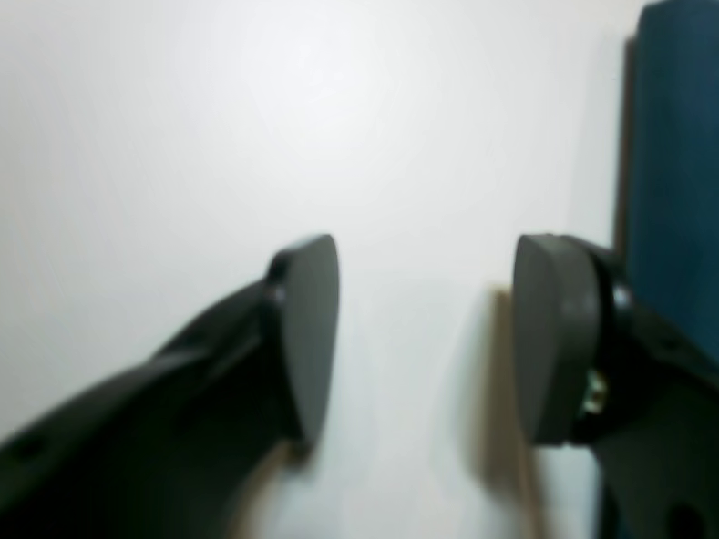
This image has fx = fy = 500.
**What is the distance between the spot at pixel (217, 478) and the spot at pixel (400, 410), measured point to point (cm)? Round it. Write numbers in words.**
Five centimetres.

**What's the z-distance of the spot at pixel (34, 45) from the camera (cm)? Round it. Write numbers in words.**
Thirteen centimetres.

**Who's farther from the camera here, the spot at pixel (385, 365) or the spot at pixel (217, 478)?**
The spot at pixel (385, 365).

